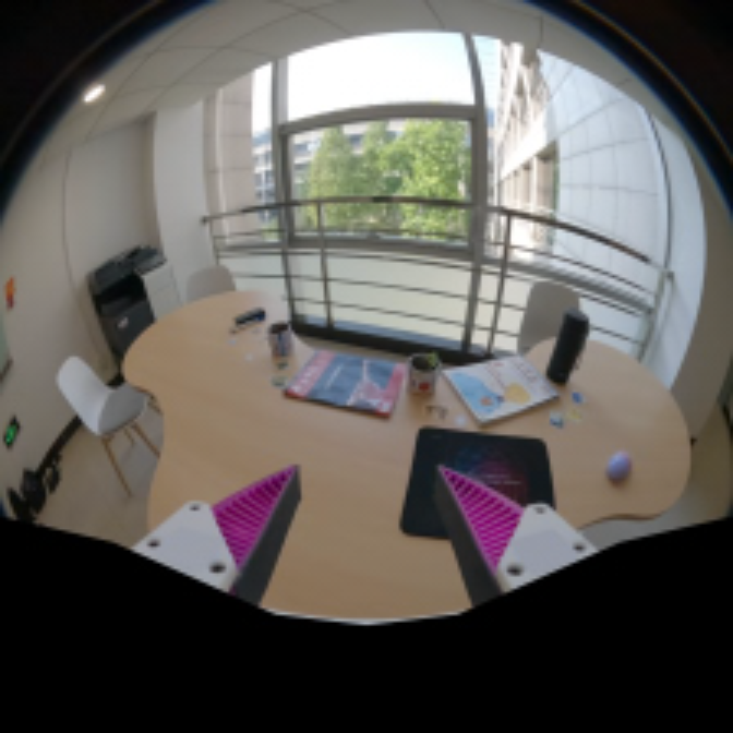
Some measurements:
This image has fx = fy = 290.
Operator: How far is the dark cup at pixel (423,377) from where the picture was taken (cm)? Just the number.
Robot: 64.5
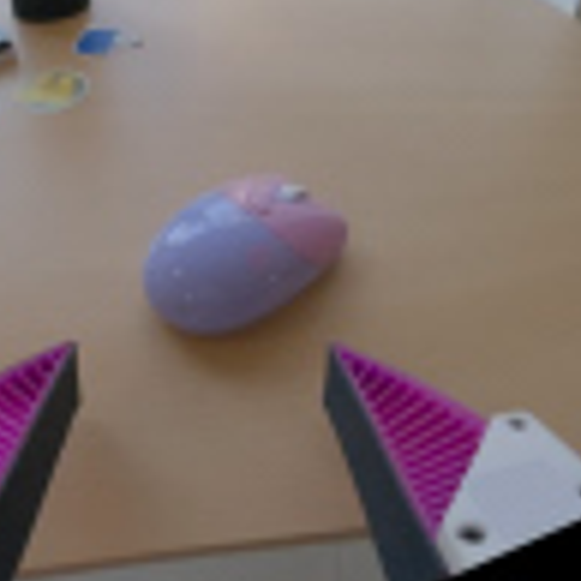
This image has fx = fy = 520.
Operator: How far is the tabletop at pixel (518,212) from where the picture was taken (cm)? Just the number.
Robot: 30.2
